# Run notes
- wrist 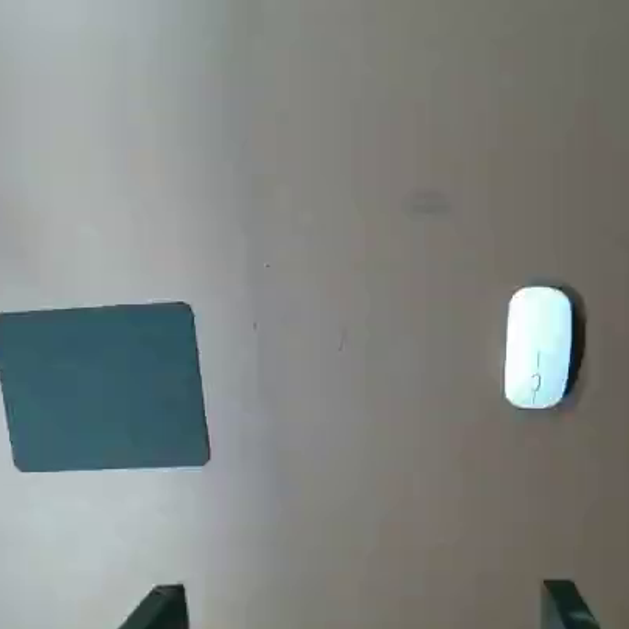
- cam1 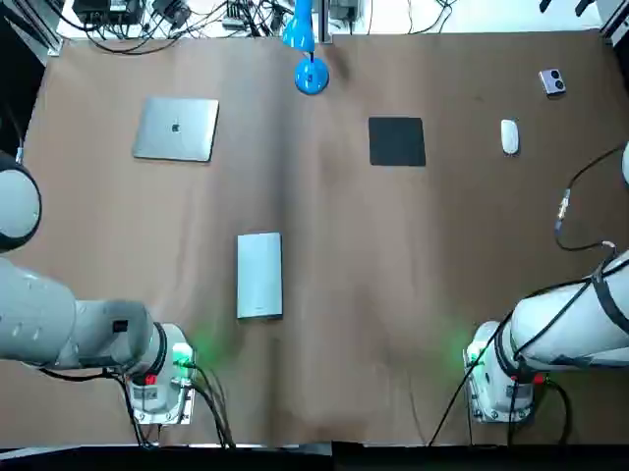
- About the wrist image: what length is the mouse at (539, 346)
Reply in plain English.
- That's around 111 mm.
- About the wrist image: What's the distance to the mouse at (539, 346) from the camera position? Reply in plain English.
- The depth is 542 mm.
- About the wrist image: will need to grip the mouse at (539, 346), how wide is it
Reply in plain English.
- About 58 mm across.
